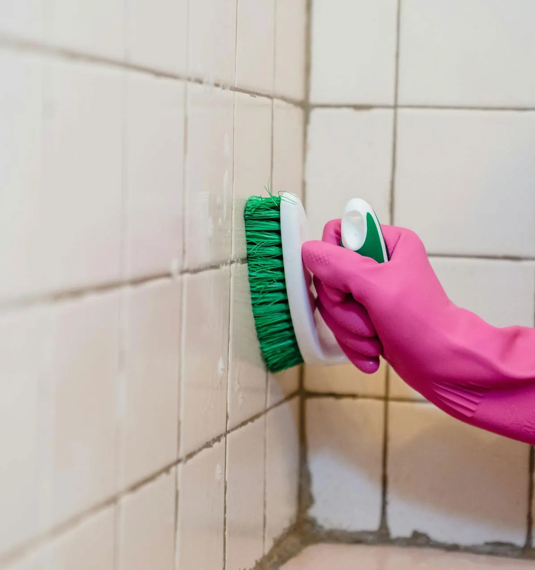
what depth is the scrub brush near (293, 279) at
0.91 metres.
